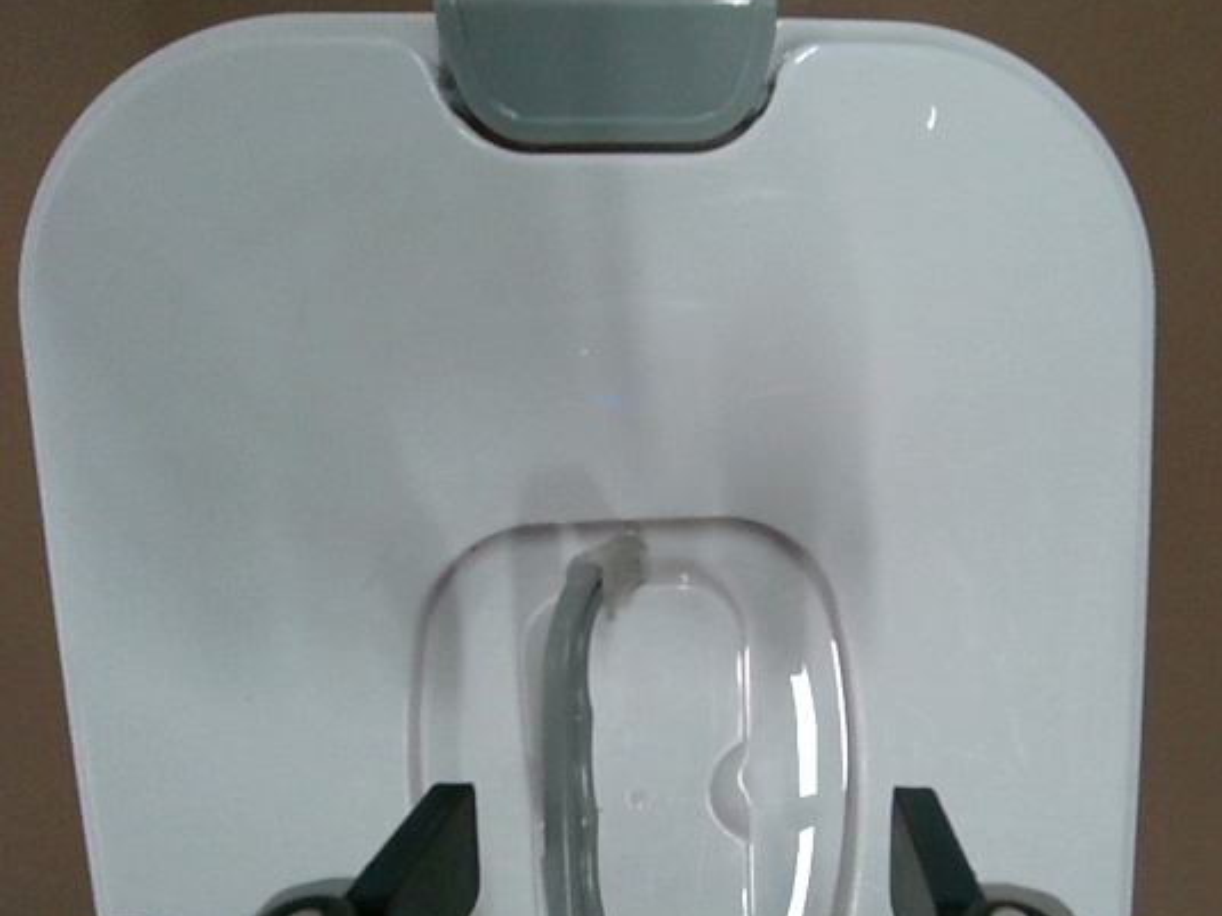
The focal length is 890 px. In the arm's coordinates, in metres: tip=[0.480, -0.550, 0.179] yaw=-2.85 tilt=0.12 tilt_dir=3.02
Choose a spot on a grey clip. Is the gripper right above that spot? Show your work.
Grey clip: at (551, 65)
Spot straight below the gripper: (675, 780)
Offset right in the picture ≈ -0.019 m
Offset up in the picture ≈ 0.146 m
Picture right, in the arm's axes = (cos(yaw), sin(yaw)) = (cos(-2.85), sin(-2.85)) = (-0.958, -0.287)
Picture up, in the arm's axes = (-sin(yaw), cos(yaw)) = (0.287, -0.958)
Move = offset right × picture right + offset up × picture up = -0.019 × (-0.958, -0.287) + 0.146 × (0.287, -0.958) = (0.060, -0.134) m
Goal = tip + move = (0.480, -0.550) + (0.060, -0.134) = (0.540, -0.684) m
Length of the move = √(0.060² + (-0.134)²) = 0.147 m
Lined up (within 0.02 m)? 0.147 ≥ 0.02, so no
